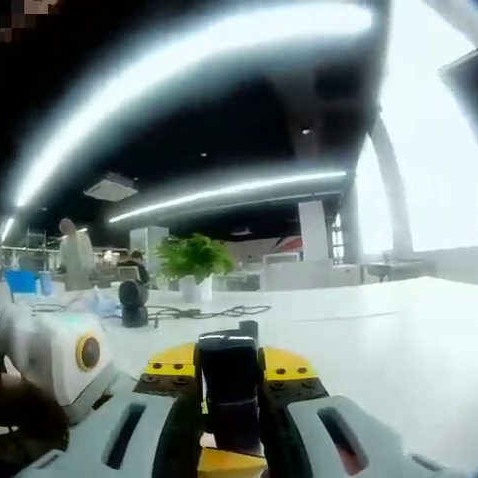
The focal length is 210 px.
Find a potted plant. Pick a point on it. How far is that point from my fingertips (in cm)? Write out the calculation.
Where the fingertips would meet: at (255, 331), depth: about 12.8 cm
Potted plant: at (195, 258), depth: about 88.9 cm
Forward = object depth - fingertip depth = 88.9 - 12.8 = 76.1 cm
Right of the fingertips: about -19.2 cm
Down from the fingertips: about 0.0 cm
Total distance = sqrt(forward^2 + right^2 + down^2) = sqrt(76.1^2 + (-19.2)^2 + 0.0^2) = 78.5 cm
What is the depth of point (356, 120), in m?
2.26
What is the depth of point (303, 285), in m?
1.42
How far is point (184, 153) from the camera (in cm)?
299.0
